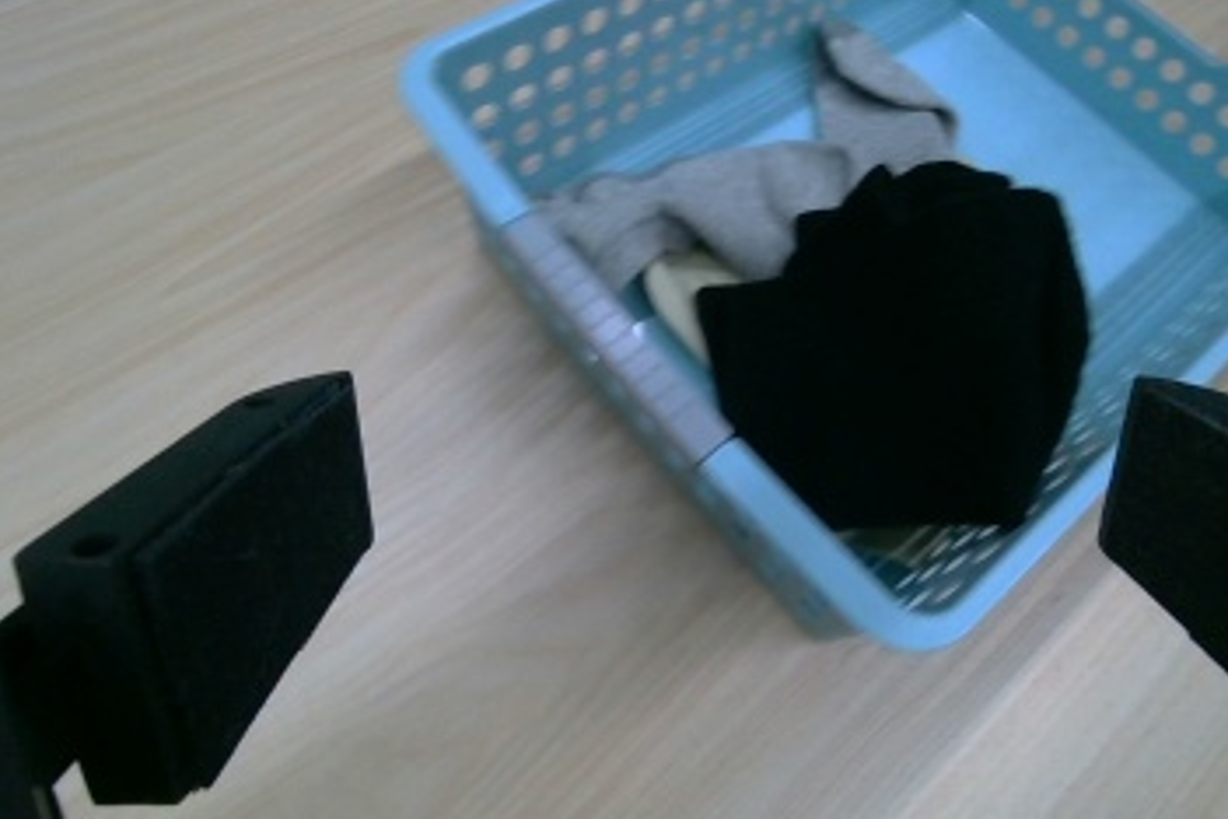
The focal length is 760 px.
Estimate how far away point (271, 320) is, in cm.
26.8
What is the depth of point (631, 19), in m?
0.259
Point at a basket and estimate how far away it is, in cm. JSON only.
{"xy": [1215, 162], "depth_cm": 32.2}
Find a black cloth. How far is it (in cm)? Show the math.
Position in the image: (897, 355)
Edges: (713, 349), (1087, 340)
Apparent size = √((1087 − 713)² + (349 − 340)²) = 374 px
Real size ≈ 11.1 cm
Depth = focal length × real size ÷ apparent size = 760 × 11.1 ÷ 374 = 22.6 cm
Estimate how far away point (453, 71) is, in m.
0.224
